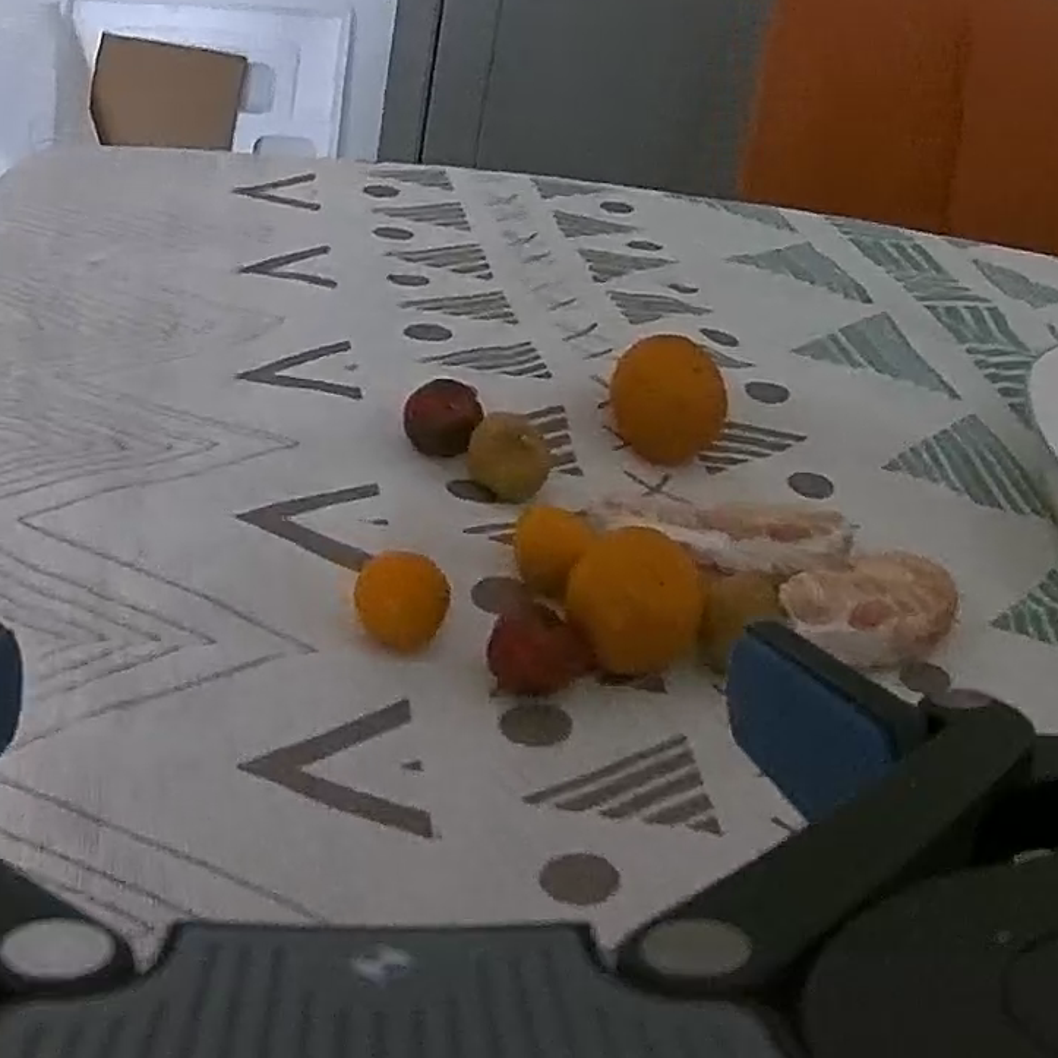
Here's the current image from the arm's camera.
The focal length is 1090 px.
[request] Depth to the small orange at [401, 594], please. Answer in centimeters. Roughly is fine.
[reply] 28 centimeters or so.
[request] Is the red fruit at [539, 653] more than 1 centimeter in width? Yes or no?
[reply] Yes
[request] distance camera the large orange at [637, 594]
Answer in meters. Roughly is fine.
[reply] Looks like 0.27 meters.
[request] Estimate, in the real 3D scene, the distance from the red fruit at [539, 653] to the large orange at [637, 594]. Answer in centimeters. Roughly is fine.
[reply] The distance is about 3 centimeters.
